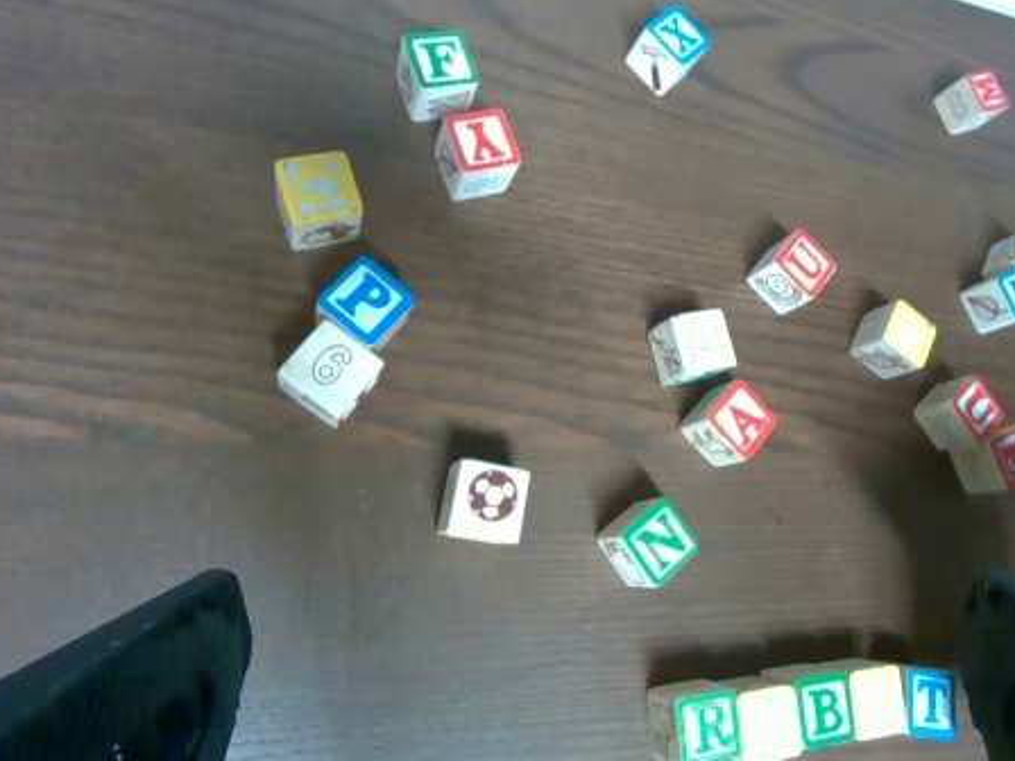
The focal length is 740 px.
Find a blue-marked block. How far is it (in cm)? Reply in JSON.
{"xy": [368, 300], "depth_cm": 30.7}
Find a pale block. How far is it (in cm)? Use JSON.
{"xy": [488, 488], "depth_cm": 30.5}
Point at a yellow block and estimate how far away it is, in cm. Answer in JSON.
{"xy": [316, 186], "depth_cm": 31.1}
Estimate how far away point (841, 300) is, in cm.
44.0
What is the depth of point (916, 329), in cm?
41.3
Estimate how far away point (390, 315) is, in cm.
30.9
